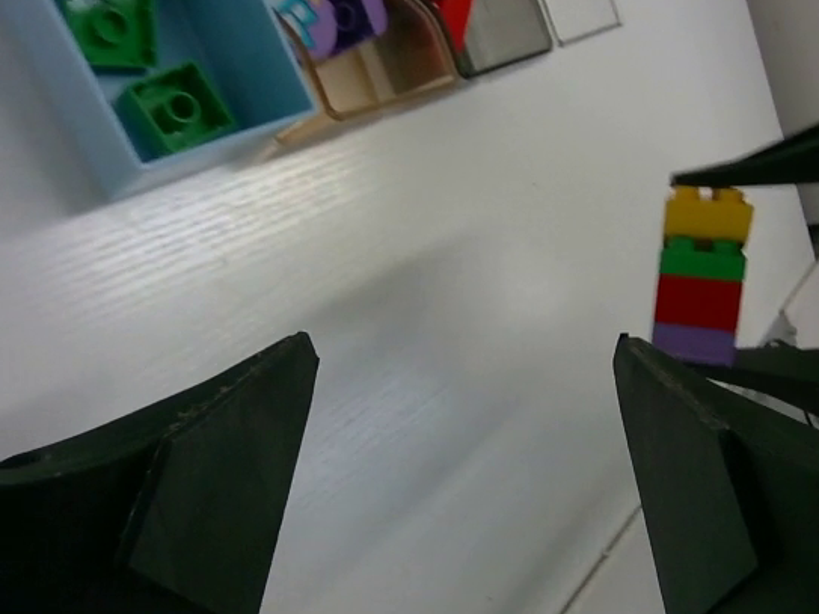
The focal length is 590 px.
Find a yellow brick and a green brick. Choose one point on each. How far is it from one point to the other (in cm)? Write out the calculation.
Yellow brick: at (718, 216), depth ≈ 21.8 cm
Green brick: at (718, 264), depth ≈ 21.9 cm
Offset in the image plane ≈ 1.8 cm
Depth offset = 21.9 − 21.8 = 0.1 cm
Straight-line distance = √(offset in the image plane² + depth offset²) = √(1.8² + 0.1²) = 1.8 cm
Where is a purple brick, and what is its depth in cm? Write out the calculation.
Pixel: (691, 344)
Edges: (652, 338), (735, 350)
Span in pixels = √((735 − 652)² + (350 − 338)²) = 84 px
True span ≈ 3.1 cm
Distance = focal length × true span / span in pixels = 590 × 3.1 / 84 = 21.8 cm
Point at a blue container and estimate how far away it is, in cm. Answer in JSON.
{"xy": [216, 23], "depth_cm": 25.6}
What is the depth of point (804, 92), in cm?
73.9
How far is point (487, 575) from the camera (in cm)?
37.1
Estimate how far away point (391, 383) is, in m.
0.336
